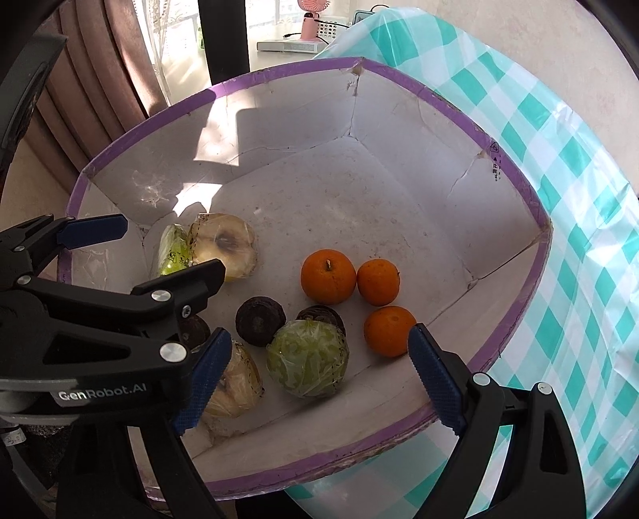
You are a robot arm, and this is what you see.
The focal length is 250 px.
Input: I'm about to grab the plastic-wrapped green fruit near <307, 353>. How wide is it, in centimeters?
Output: 5.6 cm
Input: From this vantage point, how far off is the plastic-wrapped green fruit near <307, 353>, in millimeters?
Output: 151 mm
